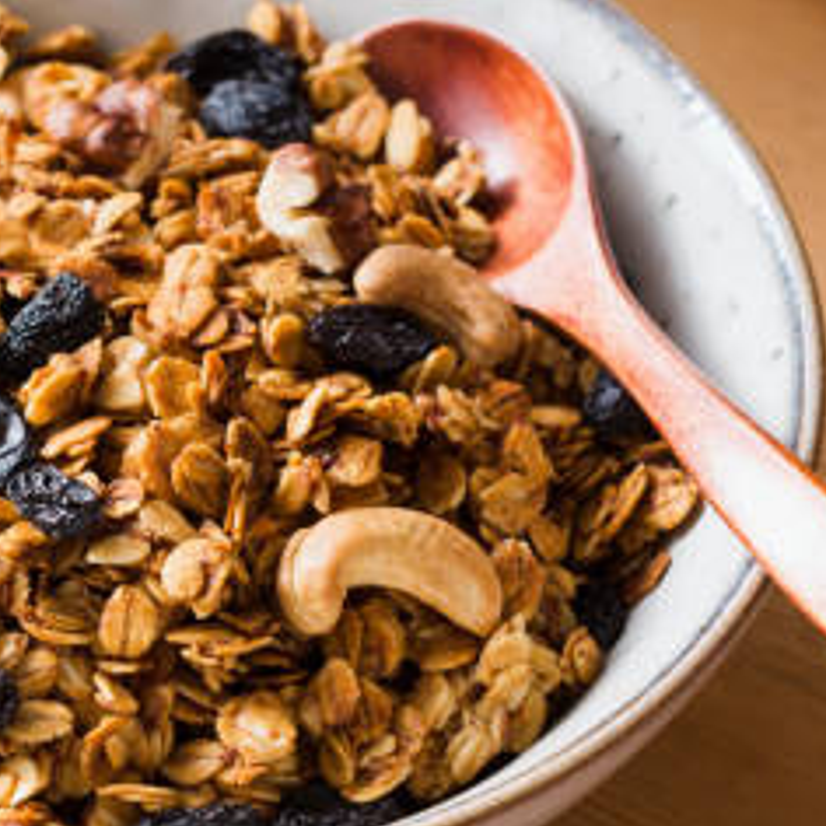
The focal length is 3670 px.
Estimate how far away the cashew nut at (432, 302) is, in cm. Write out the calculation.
Edges: (366, 256), (521, 340)
Actual size: about 2.2 cm
Size in pixels = sqrt((521 - 366)^2 + (340 - 256)^2) = 176 px
Distance from the camera = focal length * actual size / size in pixels = 3670 * 2.2 / 176 = 45.9 cm
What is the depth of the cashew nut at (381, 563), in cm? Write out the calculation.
Edges: (277, 572), (498, 572)
Actual size: about 2.6 cm
Size in pixels = 498 - 277 = 221 px
Distance from the camera = focal length * actual size / size in pixels = 3670 * 2.6 / 221 = 43.2 cm
